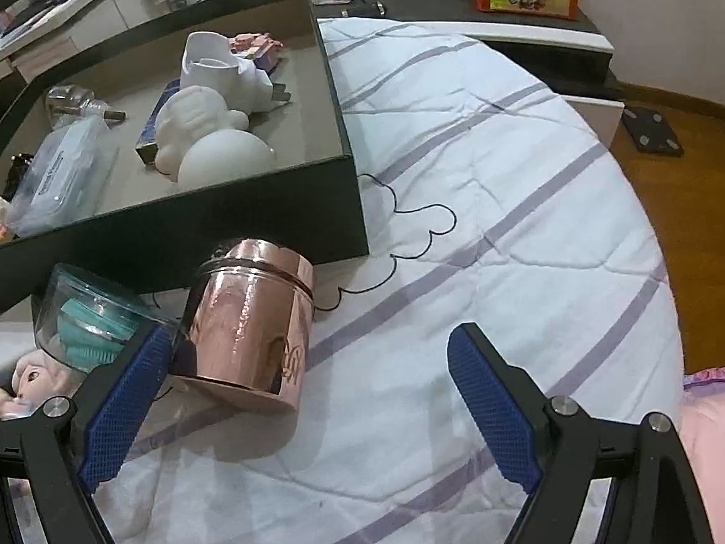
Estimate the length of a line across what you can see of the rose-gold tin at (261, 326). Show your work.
True span ≈ 4.2 cm
Edge pixels: (184, 309), (309, 337)
Span in pixels = √((309 - 184)² + (337 - 309)²) = 128 px
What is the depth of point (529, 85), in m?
0.202
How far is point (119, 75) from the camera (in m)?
0.300
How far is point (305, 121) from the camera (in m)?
0.219
